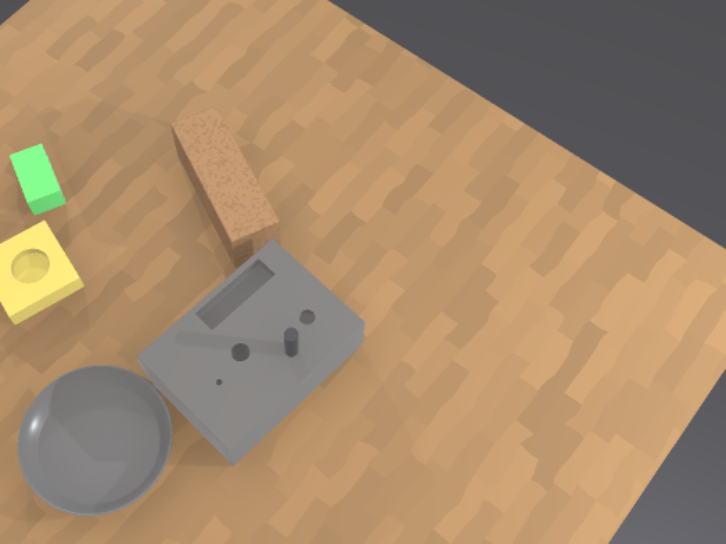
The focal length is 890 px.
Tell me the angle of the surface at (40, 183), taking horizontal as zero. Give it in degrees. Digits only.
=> 0
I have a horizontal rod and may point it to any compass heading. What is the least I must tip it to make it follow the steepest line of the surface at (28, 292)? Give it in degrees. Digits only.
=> 0
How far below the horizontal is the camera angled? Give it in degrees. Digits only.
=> 64
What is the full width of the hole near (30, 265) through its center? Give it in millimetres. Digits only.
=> 32
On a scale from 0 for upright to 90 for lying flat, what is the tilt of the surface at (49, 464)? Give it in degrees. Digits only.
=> 89
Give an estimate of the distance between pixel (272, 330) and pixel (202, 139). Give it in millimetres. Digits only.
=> 181
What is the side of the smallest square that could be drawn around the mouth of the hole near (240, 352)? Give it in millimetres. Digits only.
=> 15
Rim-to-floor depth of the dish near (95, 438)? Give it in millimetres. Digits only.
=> 13
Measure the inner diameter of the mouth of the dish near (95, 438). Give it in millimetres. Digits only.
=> 115
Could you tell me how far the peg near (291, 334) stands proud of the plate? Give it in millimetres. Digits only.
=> 32
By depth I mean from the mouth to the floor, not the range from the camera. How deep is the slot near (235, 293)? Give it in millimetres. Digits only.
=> 9
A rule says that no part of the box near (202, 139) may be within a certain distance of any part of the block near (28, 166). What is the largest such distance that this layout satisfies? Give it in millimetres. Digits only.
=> 106
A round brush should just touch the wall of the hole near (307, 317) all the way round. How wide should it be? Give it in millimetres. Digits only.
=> 13
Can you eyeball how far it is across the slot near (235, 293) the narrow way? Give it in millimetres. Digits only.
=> 19
